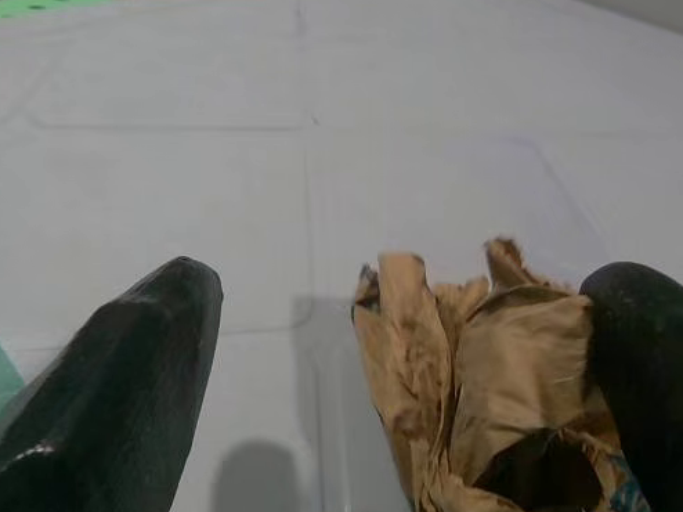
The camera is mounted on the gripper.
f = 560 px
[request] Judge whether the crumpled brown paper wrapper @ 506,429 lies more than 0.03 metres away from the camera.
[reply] yes
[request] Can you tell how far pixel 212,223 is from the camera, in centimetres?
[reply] ~19.1 centimetres
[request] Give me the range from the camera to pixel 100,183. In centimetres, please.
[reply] ~20.0 centimetres
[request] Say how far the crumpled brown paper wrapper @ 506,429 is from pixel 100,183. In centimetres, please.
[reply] ~16.9 centimetres
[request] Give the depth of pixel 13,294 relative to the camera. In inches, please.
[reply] ~6.2 inches
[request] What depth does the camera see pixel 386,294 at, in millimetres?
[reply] ~121 millimetres
